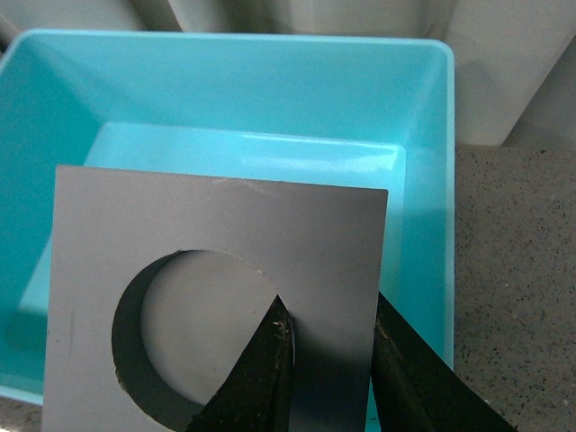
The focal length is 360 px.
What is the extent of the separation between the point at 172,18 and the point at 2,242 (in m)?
0.21

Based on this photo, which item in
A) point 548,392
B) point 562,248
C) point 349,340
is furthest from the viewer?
point 562,248

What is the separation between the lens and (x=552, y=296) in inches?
9.71

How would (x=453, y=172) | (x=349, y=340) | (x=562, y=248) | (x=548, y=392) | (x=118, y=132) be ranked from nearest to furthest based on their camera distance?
(x=349, y=340), (x=453, y=172), (x=548, y=392), (x=562, y=248), (x=118, y=132)

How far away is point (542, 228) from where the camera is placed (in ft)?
0.88

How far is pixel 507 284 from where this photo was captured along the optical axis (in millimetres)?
254

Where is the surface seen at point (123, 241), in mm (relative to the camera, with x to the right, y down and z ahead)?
(-43, 6, 93)

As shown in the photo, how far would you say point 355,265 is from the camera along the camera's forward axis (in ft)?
0.28

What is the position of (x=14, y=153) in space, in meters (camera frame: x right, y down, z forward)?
(-0.213, -0.052, 0.275)

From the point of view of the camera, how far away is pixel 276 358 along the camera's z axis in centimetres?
7.1

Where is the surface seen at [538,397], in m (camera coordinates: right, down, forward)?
(0.158, 0.112, 0.224)

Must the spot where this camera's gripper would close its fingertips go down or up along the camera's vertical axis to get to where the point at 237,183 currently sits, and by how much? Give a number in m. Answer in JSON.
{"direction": "up", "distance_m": 0.032}

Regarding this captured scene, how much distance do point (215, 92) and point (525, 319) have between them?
0.28 m

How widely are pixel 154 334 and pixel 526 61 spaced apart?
0.26 m

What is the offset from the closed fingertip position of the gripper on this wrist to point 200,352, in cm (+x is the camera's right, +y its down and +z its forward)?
(-3.3, 1.5, 0.0)

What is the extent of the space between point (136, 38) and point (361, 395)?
0.28m

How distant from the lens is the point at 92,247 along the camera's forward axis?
94 mm

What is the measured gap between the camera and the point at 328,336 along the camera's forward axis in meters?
0.08

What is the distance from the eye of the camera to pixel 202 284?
10.0 cm

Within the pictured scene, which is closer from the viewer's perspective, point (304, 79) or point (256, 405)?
point (256, 405)

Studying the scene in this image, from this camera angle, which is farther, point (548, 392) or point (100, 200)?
point (548, 392)

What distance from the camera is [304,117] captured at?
0.30 m

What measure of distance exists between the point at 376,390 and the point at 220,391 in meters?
0.04

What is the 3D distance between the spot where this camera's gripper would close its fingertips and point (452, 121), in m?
0.15

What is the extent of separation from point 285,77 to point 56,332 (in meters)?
0.23

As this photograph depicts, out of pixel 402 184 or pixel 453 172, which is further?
pixel 402 184

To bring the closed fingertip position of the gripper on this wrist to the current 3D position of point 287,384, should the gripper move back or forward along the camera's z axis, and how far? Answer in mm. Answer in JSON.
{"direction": "back", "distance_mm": 20}
